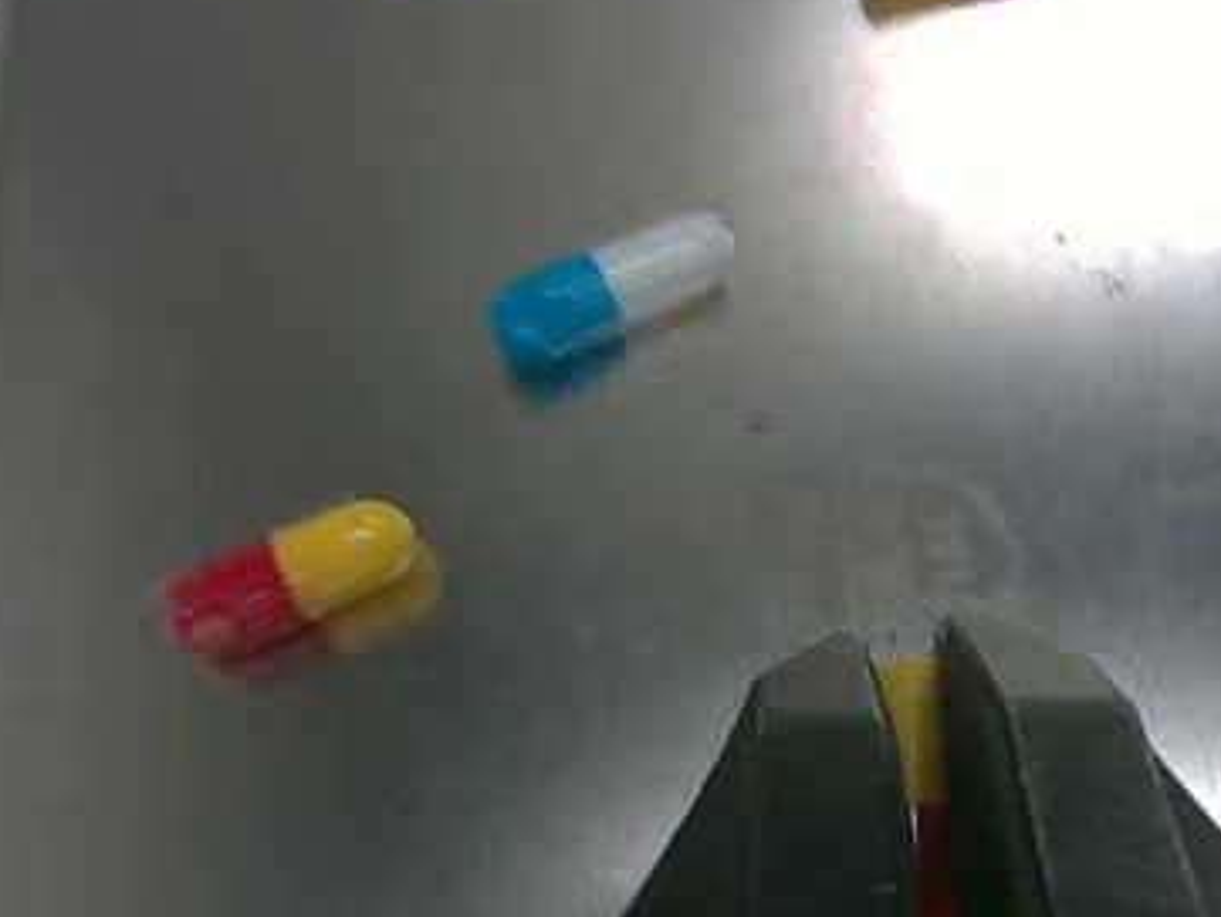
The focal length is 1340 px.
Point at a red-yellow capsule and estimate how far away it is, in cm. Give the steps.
Location: (265, 593)
Edges: (174, 634), (411, 526)
Apparent size = sqrt((411 - 174)^2 + (634 - 526)^2) = 260 px
Actual size: about 2.0 cm
Depth = focal length * actual size / apparent size = 1340 * 2.0 / 260 = 10.3 cm
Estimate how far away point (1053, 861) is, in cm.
6.8
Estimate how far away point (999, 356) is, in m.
0.120
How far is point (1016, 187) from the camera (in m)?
0.127
